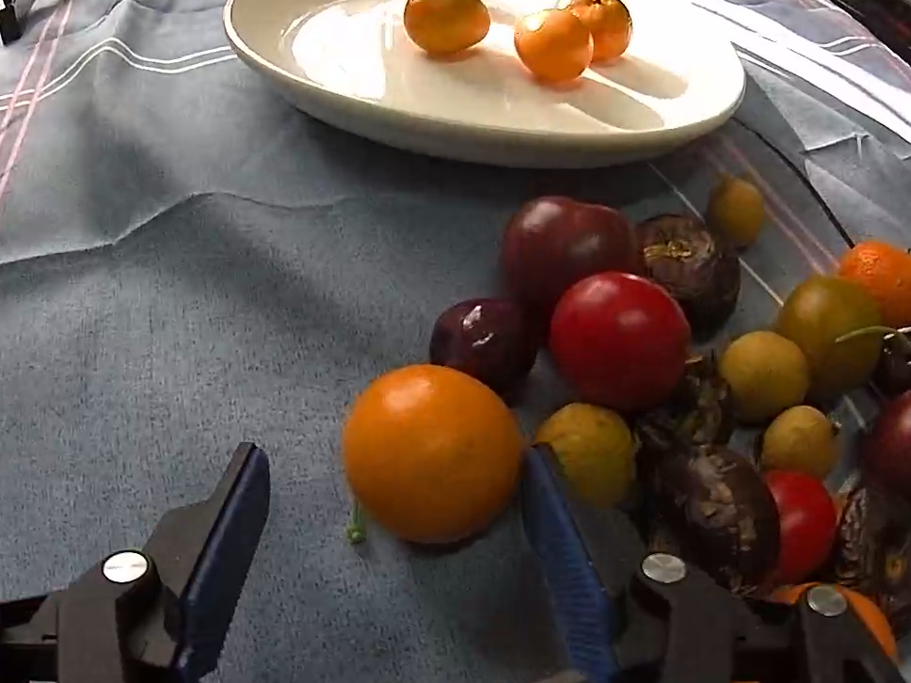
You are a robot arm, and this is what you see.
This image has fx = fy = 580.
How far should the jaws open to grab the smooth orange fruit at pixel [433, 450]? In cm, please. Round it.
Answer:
about 4cm
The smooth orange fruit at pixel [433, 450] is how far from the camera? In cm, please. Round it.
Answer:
about 11cm
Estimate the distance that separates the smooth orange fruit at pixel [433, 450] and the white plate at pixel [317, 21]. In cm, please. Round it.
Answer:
about 26cm
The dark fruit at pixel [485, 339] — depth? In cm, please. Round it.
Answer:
about 14cm
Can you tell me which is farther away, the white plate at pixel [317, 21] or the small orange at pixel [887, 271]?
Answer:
the white plate
